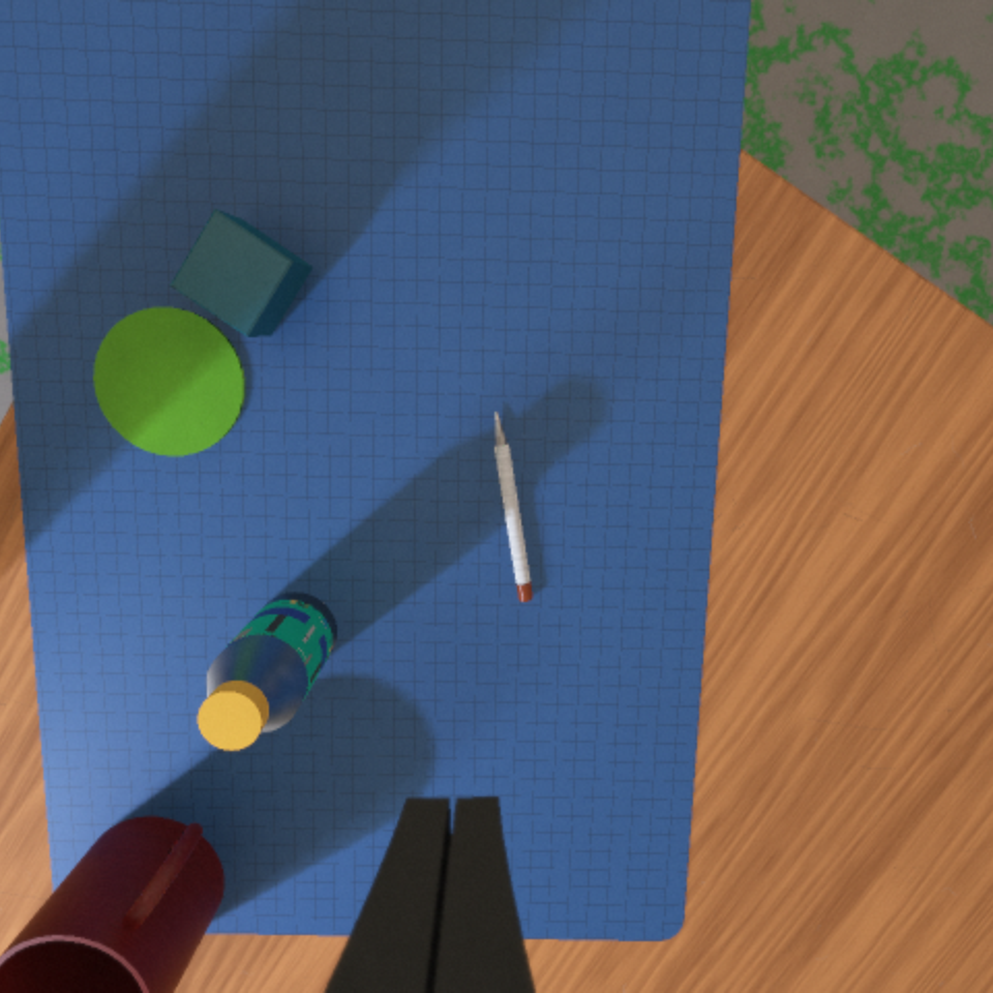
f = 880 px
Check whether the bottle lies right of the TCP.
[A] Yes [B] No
B

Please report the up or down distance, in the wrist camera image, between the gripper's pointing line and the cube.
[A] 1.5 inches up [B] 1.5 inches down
A

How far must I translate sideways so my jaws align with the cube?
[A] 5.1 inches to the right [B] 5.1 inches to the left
B

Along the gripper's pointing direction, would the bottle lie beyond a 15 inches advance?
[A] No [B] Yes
A

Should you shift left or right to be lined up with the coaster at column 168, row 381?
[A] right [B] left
B

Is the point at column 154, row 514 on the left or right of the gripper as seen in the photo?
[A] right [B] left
B

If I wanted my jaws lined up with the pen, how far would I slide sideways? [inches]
0.3 inches to the right

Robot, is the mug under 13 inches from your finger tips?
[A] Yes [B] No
B

